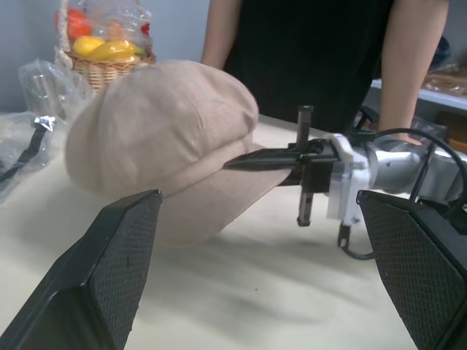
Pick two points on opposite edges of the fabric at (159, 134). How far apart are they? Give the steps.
Real size ~ 16.2 cm
Edge pixels: (116, 81), (230, 222)
Size in pixels = sqrt((230 - 116)**2 + (222 - 81)**2) = 181 px
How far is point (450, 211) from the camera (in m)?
0.27
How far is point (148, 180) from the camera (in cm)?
24.0
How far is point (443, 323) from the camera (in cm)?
6.1
